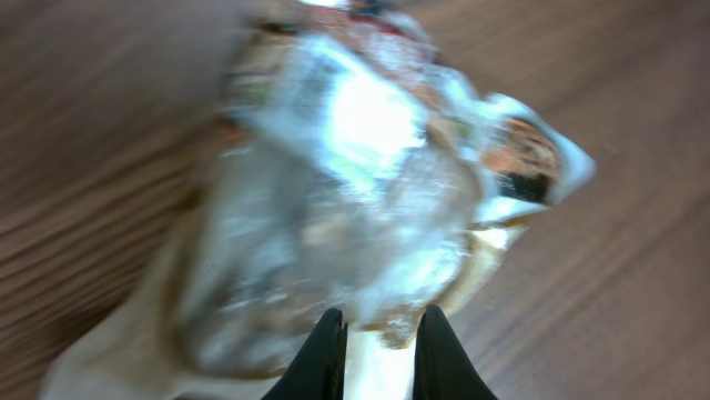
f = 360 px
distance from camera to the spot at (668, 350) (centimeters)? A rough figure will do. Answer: 24 cm.
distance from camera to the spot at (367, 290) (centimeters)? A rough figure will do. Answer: 15 cm.
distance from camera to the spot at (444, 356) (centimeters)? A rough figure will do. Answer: 6 cm.
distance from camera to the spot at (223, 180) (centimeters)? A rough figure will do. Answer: 15 cm.
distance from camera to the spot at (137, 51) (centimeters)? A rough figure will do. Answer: 14 cm.
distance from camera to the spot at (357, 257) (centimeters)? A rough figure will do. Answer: 15 cm.
